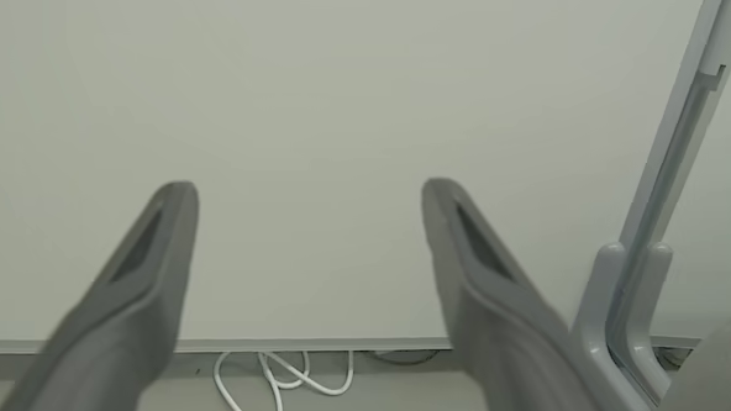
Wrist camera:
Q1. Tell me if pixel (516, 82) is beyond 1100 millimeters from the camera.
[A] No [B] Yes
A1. [A] No

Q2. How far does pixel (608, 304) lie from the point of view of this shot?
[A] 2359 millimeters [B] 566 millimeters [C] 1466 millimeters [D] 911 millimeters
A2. [D] 911 millimeters

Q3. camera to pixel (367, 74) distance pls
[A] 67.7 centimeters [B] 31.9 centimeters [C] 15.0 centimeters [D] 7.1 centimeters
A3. [A] 67.7 centimeters

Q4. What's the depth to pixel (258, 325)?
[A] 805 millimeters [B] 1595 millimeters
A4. [A] 805 millimeters

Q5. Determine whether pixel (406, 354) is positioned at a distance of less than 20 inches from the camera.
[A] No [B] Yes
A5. [A] No

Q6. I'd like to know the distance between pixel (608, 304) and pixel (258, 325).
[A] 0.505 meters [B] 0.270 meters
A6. [A] 0.505 meters

